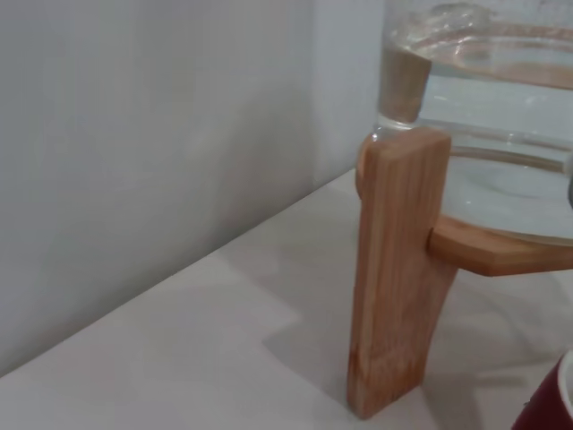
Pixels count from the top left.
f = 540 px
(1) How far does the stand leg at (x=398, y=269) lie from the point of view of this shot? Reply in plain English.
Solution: The stand leg at (x=398, y=269) sits 8.8 inches from the camera.
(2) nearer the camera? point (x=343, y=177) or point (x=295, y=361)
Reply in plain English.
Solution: Depth-wise, of point (x=343, y=177) and point (x=295, y=361), the nearer is point (x=295, y=361).
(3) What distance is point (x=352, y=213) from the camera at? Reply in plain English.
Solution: From the viewpoint of this photo, point (x=352, y=213) is 16.7 inches away.
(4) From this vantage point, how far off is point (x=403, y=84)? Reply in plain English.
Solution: From the viewpoint of this photo, point (x=403, y=84) is 8.9 inches away.
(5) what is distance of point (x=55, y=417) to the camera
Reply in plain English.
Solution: Point (x=55, y=417) sits 10.6 inches from the camera.
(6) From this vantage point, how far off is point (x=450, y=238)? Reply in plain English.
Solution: From where the picture was taken, point (x=450, y=238) is about 8.7 inches away.
